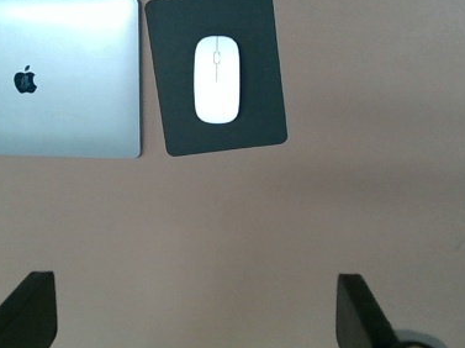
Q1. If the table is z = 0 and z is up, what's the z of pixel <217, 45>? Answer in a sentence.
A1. Relative to the table, the height of pixel <217, 45> is 20 millimeters.

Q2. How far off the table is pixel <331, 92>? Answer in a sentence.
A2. Pixel <331, 92> is 0 millimeters above the table.

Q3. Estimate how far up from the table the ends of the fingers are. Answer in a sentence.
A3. The fingertips are 481 millimeters off the table.

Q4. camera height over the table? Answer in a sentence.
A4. The lens's height over the table is 632 millimeters.

